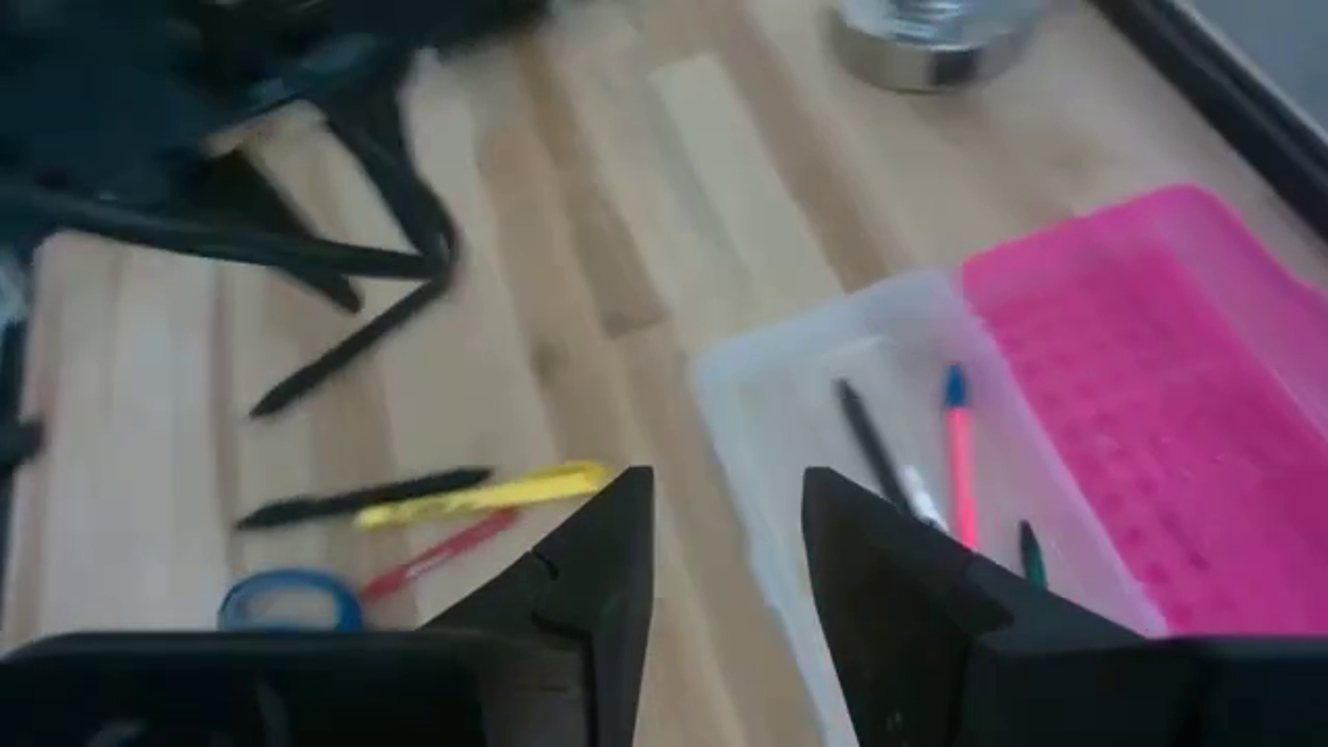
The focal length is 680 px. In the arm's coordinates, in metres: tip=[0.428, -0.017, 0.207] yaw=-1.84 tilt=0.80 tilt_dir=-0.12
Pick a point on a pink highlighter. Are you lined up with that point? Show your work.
Pink highlighter: pixel (957, 384)
Going straight down, the gripper lands at: (758, 619)
Error right in the image: about 0.100 m
Error up in the image: about 0.104 m
Image right, in the arm's axes = (cos(yaw), sin(yaw)) = (cos(-1.84), sin(-1.84)) = (-0.266, -0.964)
Image up, in the arm's axes = (-sin(yaw), cos(yaw)) = (0.964, -0.266)
Move = error right * image right + error up * image up = 0.100 * (-0.266, -0.964) + 0.104 * (0.964, -0.266) = (0.074, -0.124) m
Goal = tip + move = (0.428, -0.017) + (0.074, -0.124) = (0.502, -0.141) m
Length of the move = sqrt(0.074^2 + (-0.124)^2) = 0.144 m
Lined up (within 0.02 m)? 0.144 >= 0.02, so no
